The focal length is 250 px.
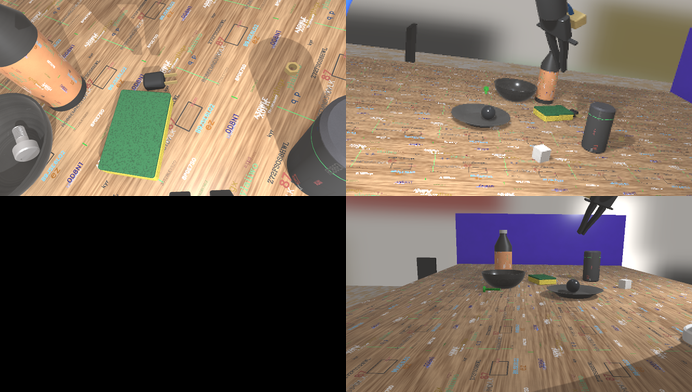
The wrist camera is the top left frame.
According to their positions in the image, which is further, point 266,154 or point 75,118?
point 75,118

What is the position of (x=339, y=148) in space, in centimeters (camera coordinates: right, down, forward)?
(11.6, 3.5, 17.5)

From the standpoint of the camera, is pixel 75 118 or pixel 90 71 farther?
pixel 90 71

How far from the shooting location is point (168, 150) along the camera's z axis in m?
0.32

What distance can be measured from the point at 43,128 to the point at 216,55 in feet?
0.90

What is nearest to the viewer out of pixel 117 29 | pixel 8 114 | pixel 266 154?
pixel 266 154

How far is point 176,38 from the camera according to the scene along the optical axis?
40.7 cm

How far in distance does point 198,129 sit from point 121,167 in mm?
108

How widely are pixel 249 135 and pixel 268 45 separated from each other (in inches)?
5.67

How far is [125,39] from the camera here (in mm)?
427

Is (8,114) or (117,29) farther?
(117,29)

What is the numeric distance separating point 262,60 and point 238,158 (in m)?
0.15

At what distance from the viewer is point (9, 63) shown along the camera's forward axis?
274 mm

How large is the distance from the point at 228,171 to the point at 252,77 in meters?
0.14

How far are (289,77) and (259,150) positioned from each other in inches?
4.38

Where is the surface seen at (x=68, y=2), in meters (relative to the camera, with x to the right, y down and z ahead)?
(-0.211, -0.192, 0.502)

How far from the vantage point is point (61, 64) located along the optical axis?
0.33 metres

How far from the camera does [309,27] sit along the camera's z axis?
1.216ft

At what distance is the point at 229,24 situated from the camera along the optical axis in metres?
0.40

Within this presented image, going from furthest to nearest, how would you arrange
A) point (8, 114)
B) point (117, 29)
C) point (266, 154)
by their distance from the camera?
point (117, 29) → point (8, 114) → point (266, 154)

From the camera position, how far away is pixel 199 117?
336 millimetres

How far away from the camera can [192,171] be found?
0.30 meters

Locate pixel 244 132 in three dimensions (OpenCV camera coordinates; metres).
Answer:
(0.090, 0.043, 0.316)
